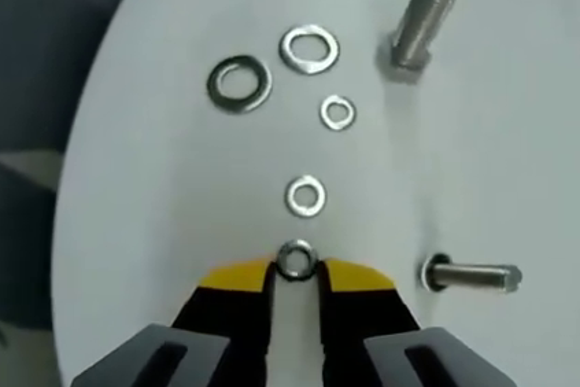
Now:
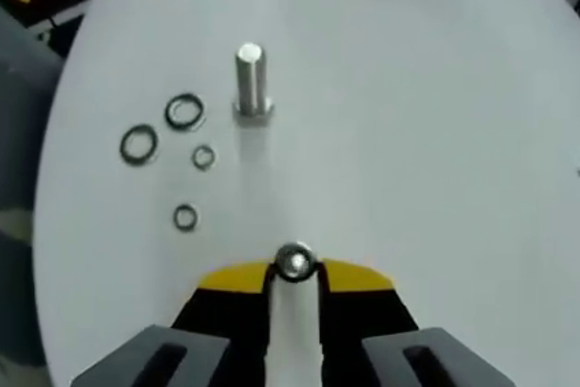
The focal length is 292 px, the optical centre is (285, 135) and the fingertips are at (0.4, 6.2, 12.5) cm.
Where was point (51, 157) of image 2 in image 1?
[99, 86]
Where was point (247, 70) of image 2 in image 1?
[427, 4]
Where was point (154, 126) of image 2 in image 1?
[260, 62]
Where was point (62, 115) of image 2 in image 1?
[122, 35]
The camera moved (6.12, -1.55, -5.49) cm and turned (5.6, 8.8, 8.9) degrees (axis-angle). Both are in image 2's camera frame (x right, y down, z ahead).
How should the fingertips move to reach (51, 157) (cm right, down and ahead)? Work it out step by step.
Match in image 1: (99, 86)
Lens distortion: too large to triangulate
Estimated depth: about 20.0 cm
Right of the camera: about -21.1 cm
Down from the camera: about 1.9 cm
Offset = (right, down, depth) - fingertips = (-21.1, 1.9, 20.0) - (0.4, 6.2, 12.5) = (-21.5, -4.3, 7.5) cm
Between the fingers? no
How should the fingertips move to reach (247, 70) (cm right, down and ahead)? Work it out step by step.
Match in image 1: (427, 4)
Lens distortion: too large to triangulate
Estimated depth: about 17.8 cm
Right of the camera: about -2.4 cm
Down from the camera: about -4.1 cm
Offset = (right, down, depth) - fingertips = (-2.4, -4.1, 17.8) - (0.4, 6.2, 12.5) = (-2.8, -10.3, 5.3) cm
Between the fingers? no
